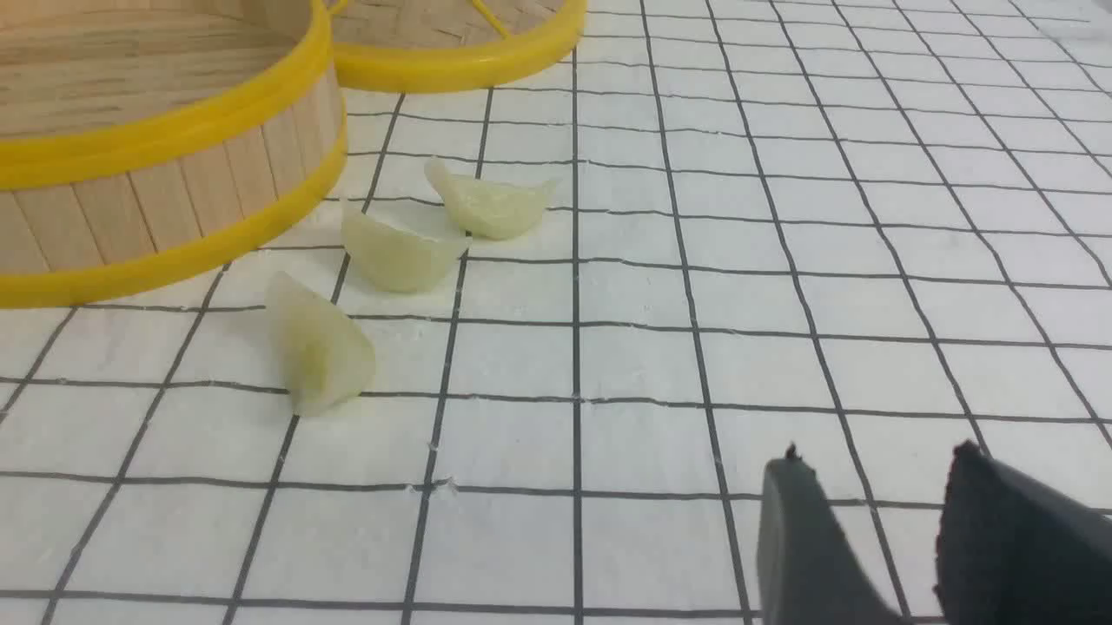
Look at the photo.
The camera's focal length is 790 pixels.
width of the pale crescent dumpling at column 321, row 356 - 3.3 cm
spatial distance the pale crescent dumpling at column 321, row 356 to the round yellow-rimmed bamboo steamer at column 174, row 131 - 10.2 cm
